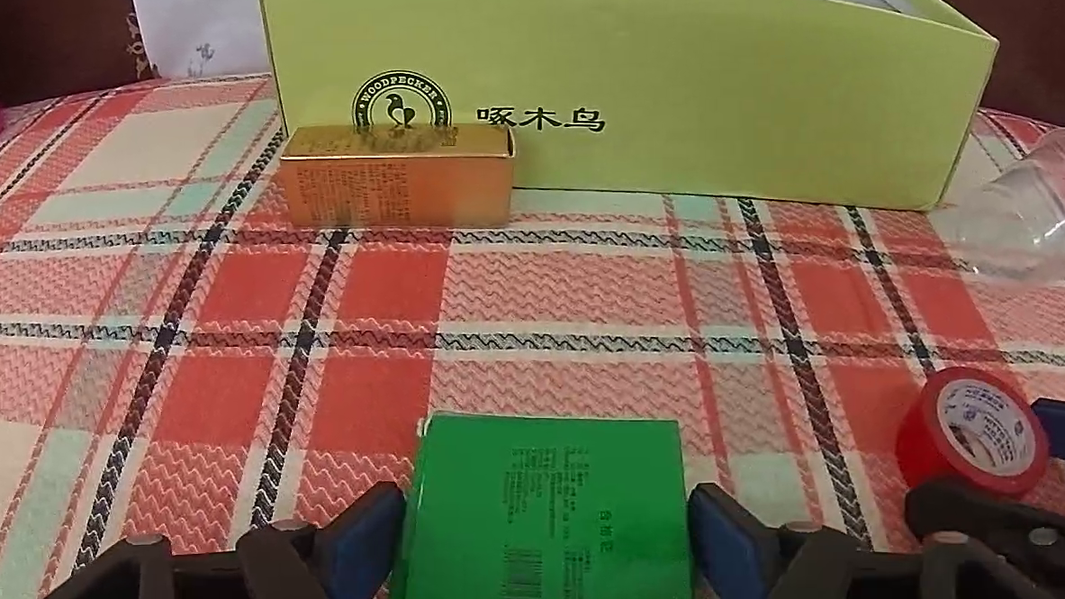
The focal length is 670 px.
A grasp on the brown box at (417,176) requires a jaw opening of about 3 centimetres.
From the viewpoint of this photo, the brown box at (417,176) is 22 centimetres away.
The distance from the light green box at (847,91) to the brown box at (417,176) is 16 centimetres.
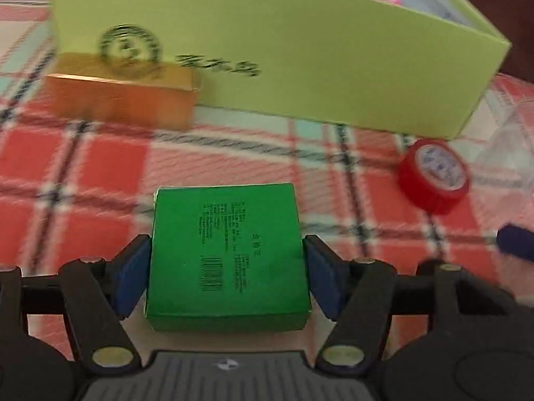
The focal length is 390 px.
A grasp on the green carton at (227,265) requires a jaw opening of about 5 centimetres.
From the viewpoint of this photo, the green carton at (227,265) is 13 centimetres away.
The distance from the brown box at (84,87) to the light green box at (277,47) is 11 centimetres.
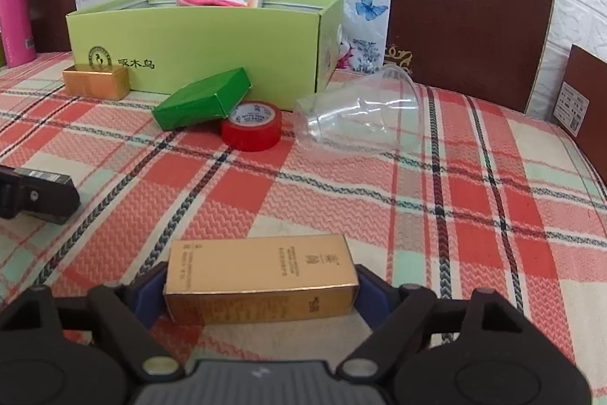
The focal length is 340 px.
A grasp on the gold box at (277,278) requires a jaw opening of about 3 centimetres.
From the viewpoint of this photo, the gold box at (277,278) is 12 centimetres away.
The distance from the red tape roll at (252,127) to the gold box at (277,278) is 14 centimetres.
